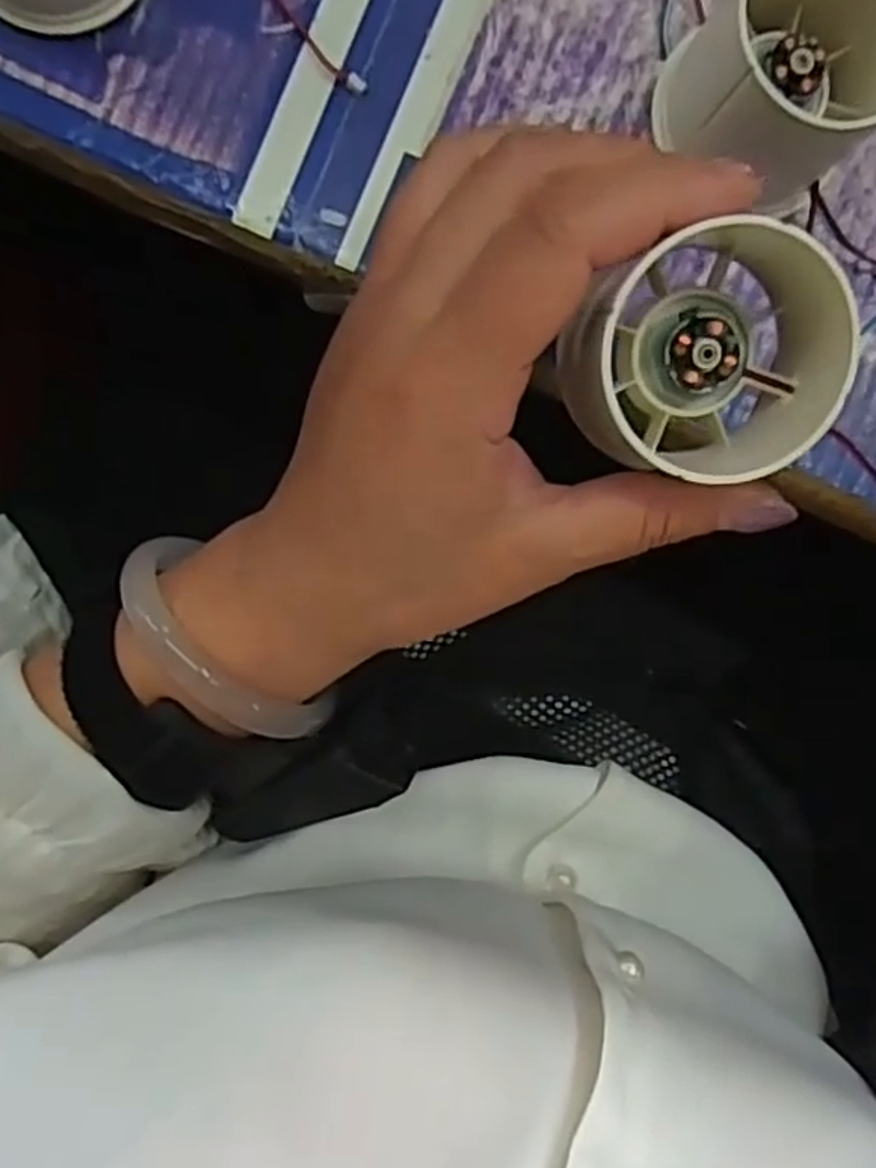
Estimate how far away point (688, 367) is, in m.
0.180
